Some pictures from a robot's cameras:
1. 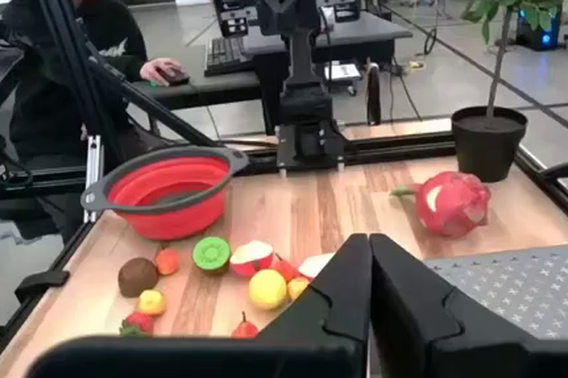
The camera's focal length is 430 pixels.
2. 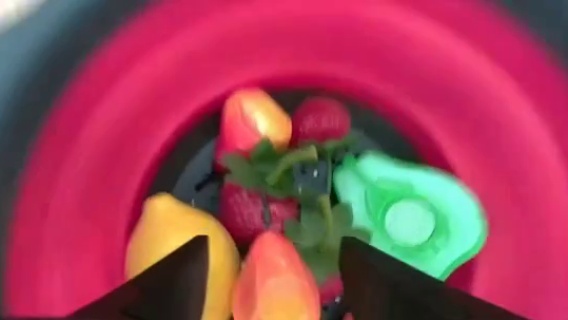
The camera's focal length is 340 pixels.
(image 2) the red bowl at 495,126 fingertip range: 8.9 centimetres
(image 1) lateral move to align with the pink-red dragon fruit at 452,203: right: 14.2 centimetres
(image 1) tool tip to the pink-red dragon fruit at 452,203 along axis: 39.4 centimetres
